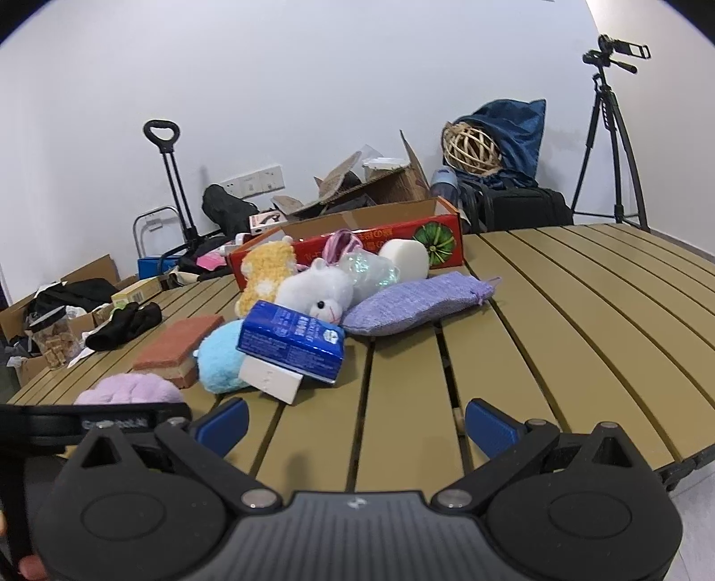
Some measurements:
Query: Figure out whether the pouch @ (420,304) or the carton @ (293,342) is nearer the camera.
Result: the carton
